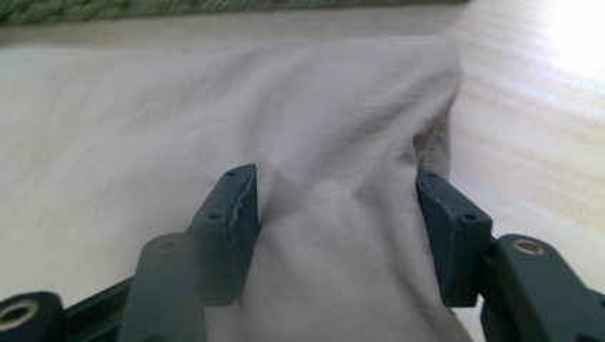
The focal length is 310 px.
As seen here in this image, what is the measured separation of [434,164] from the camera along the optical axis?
0.119 metres

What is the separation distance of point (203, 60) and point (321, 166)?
9.8 cm

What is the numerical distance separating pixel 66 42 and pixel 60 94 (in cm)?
5.2

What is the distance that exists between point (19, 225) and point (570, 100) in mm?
266

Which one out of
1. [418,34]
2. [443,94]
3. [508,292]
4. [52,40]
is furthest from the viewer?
[52,40]

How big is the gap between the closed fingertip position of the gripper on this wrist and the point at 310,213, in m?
0.009

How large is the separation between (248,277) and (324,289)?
2.5cm

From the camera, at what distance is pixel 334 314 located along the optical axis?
0.297 feet

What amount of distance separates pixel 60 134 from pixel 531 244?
21.5 cm

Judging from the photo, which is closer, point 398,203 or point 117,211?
point 398,203

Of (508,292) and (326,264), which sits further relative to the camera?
(326,264)

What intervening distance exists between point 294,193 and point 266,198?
0.038 feet

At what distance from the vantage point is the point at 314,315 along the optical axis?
0.298ft

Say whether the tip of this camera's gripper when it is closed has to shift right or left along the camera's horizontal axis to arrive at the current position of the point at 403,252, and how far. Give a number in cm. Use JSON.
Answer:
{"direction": "right", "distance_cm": 2.2}

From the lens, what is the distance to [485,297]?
0.075m

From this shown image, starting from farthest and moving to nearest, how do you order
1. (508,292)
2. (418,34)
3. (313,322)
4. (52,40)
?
(52,40) → (418,34) → (313,322) → (508,292)

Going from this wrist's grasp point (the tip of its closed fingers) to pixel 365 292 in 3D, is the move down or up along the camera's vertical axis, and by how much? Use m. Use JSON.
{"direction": "down", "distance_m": 0.028}

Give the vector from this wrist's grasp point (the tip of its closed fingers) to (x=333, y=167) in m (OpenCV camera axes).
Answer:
(0.004, -0.010, 0.013)

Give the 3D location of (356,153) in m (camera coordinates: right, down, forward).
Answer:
(0.022, -0.008, 0.127)

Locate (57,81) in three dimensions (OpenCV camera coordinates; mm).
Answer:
(-146, -54, 184)

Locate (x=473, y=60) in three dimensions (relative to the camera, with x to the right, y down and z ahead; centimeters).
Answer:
(8.6, -5.5, 15.3)

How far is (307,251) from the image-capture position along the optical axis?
10.1 centimetres

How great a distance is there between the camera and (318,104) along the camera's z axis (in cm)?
14.8

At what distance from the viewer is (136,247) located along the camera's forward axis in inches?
4.90

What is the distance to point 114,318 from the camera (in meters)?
0.064

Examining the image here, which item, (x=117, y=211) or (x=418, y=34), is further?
(x=418, y=34)

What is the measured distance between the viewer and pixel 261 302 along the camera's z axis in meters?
0.095
